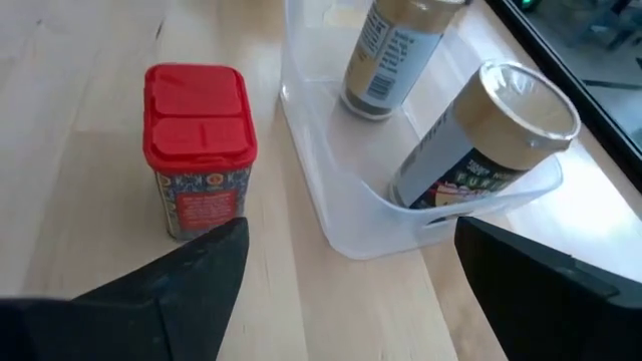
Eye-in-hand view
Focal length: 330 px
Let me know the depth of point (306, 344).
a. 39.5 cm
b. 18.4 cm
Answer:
b. 18.4 cm
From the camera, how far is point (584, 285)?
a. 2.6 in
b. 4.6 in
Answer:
a. 2.6 in
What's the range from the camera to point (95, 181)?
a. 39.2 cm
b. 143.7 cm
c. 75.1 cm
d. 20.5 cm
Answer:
d. 20.5 cm
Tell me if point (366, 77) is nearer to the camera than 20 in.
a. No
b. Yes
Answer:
b. Yes
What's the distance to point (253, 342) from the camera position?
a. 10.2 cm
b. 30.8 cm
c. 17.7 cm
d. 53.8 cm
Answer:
c. 17.7 cm
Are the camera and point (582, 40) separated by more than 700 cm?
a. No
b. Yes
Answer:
a. No
